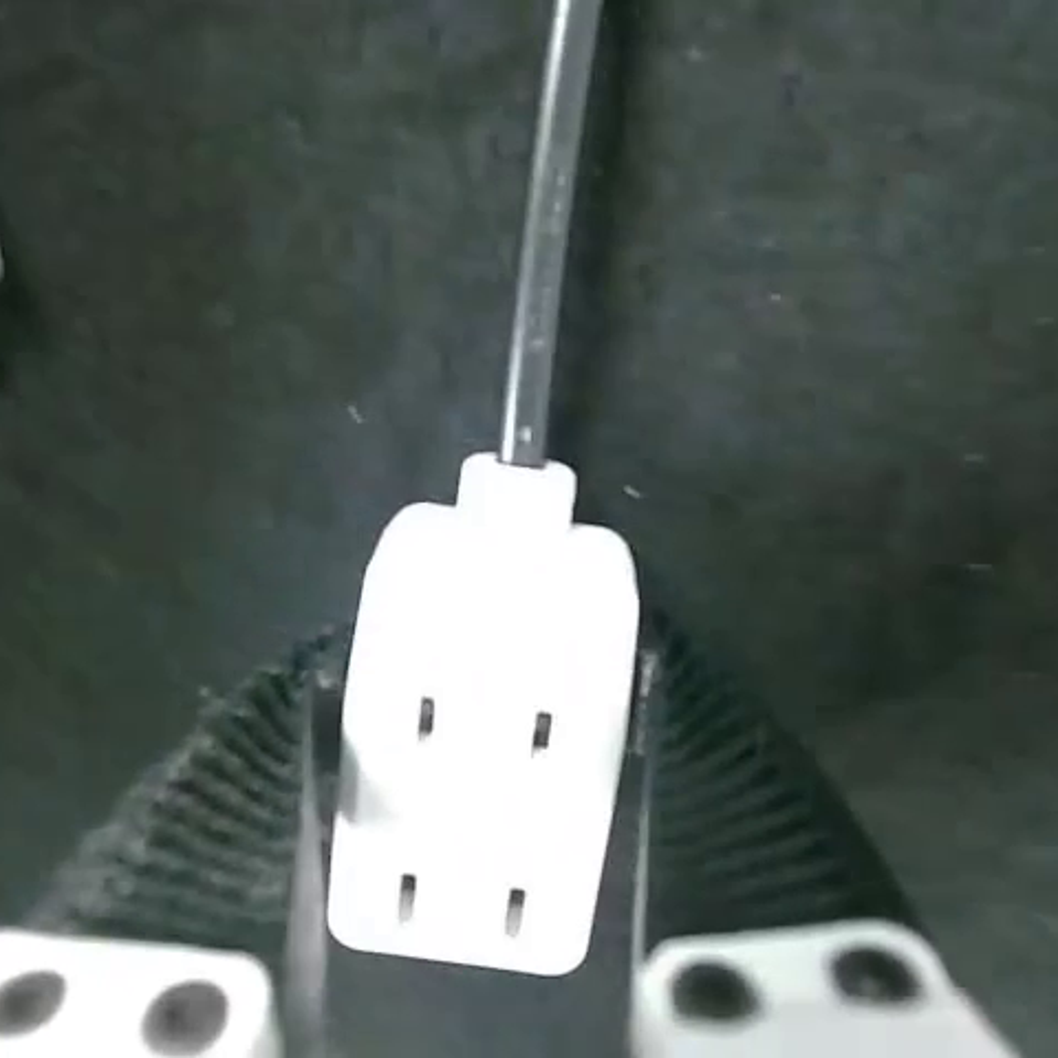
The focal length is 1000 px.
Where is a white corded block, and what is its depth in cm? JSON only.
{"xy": [486, 706], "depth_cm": 11.3}
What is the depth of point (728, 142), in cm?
10.8
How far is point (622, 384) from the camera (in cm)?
11.9
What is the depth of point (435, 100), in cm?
10.8
